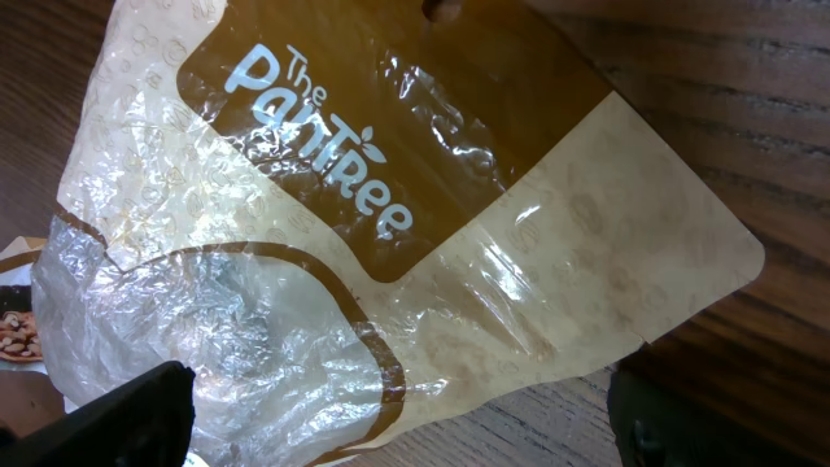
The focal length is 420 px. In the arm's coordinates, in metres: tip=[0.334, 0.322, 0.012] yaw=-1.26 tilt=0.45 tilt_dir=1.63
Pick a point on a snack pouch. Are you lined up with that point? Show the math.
Snack pouch: at (384, 222)
Spot straight below the gripper: (432, 355)
Offset right in the image ≈ -0.012 m
Offset up in the image ≈ 0.034 m
Image right, in the arm's axes = (cos(yaw), sin(yaw)) = (cos(-1.26), sin(-1.26)) = (0.306, -0.952)
Image up, in the arm's axes = (-sin(yaw), cos(yaw)) = (0.952, 0.306)
Move = offset right * image right + offset up * image up = -0.012 * (0.306, -0.952) + 0.034 * (0.952, 0.306) = (0.029, 0.022) m
Goal = tip + move = (0.334, 0.322) + (0.029, 0.022) = (0.363, 0.344) m
Distance to move = sqrt(0.029^2 + 0.022^2) = 0.036 m
Lined up (within 0.02 m)? 0.036 >= 0.02, so no
